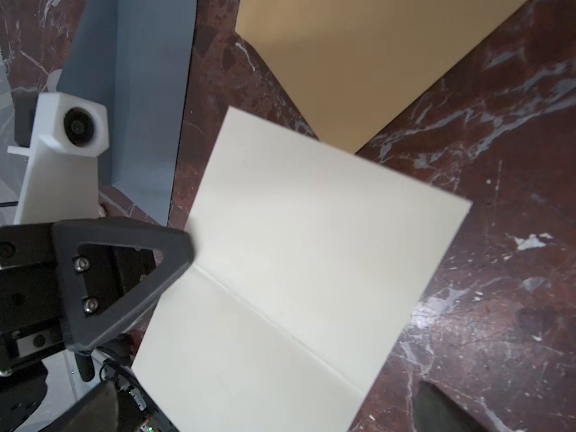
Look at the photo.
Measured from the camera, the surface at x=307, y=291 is 122 mm away.
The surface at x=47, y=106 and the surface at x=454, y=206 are 205 mm apart.
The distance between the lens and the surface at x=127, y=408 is 446 mm.
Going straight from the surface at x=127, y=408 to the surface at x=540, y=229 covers 552 mm.
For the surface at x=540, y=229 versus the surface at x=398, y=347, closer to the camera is the surface at x=540, y=229.
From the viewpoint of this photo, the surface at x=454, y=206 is 103 mm away.
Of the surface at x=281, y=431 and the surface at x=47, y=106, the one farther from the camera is the surface at x=47, y=106.
